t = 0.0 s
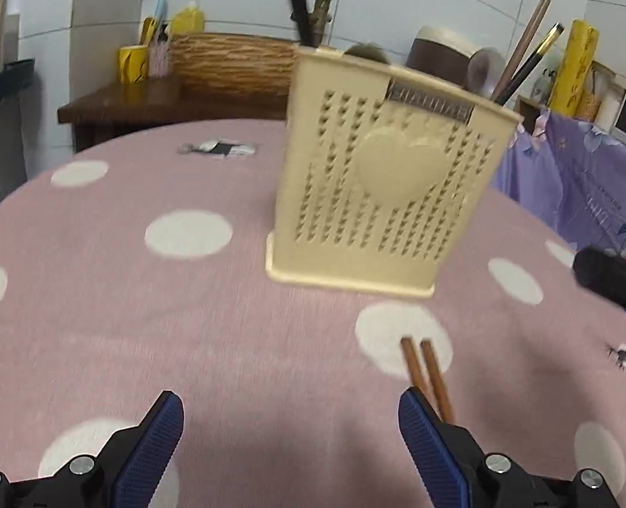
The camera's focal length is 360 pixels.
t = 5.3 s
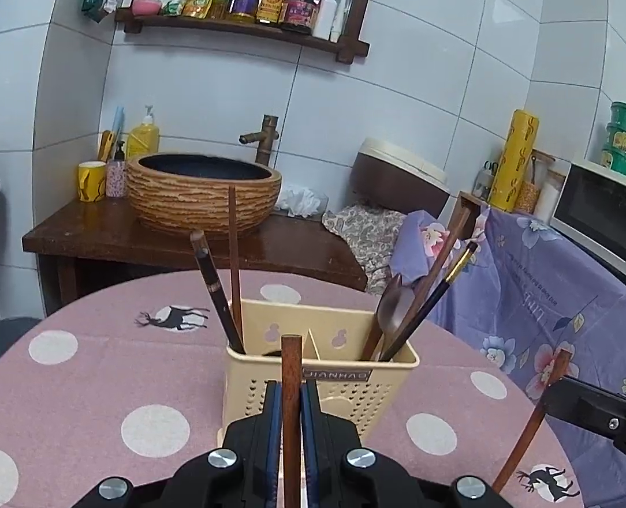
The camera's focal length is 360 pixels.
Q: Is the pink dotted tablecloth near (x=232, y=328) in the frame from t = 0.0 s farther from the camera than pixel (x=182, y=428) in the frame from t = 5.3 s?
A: No
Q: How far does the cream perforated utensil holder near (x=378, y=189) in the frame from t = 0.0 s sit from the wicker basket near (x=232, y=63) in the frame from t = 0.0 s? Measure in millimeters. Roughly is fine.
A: 546 millimetres
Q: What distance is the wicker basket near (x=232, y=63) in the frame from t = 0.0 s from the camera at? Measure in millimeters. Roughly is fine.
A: 599 millimetres
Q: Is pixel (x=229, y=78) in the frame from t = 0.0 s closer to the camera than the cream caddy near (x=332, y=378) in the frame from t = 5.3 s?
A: No
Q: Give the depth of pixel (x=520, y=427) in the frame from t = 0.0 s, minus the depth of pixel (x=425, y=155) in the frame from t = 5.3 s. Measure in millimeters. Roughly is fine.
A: -1000 millimetres
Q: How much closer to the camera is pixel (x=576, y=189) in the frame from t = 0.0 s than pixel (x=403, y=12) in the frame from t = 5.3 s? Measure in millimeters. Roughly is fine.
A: 199 millimetres
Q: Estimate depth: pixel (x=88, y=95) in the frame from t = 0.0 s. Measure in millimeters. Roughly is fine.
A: 652 millimetres
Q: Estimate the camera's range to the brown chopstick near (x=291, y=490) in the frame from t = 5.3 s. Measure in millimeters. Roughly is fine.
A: 109 millimetres
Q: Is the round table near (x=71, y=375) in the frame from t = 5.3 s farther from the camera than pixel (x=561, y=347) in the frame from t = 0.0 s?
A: Yes
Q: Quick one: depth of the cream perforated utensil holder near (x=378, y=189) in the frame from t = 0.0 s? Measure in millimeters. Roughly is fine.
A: 207 millimetres
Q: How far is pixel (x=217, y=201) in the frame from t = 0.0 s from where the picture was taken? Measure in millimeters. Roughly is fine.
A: 322 millimetres
